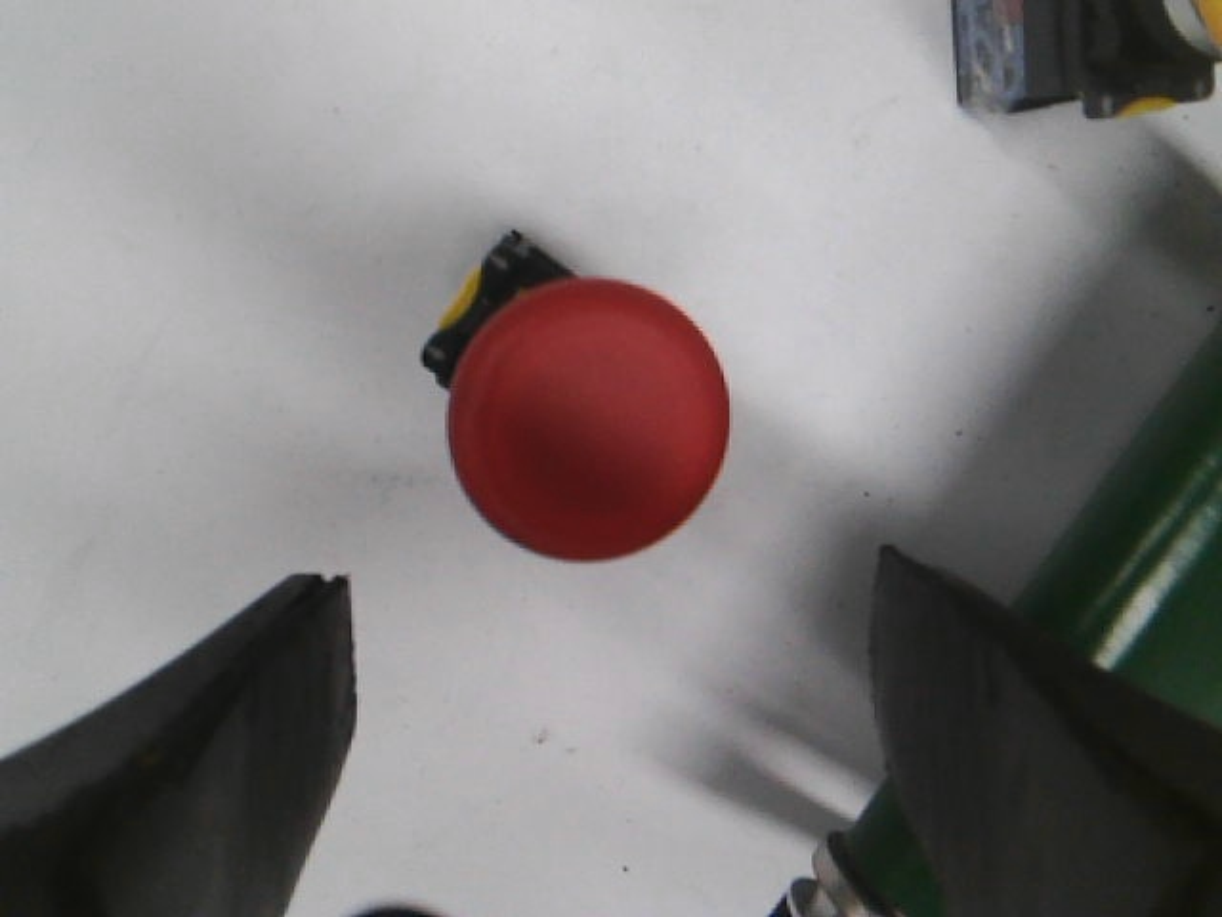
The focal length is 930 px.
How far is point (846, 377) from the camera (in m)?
0.21
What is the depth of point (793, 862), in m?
0.24
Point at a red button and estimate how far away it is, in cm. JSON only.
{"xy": [587, 392], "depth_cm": 12.3}
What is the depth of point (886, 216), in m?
0.20
